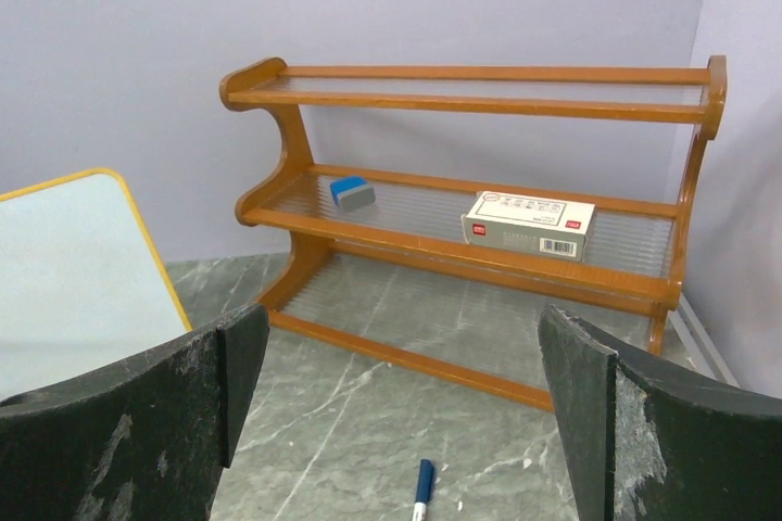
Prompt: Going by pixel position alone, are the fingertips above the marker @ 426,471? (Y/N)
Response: Y.

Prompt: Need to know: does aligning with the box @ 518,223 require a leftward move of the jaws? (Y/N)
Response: N.

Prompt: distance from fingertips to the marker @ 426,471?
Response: 0.344m.

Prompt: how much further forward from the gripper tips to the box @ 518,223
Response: 0.222m.

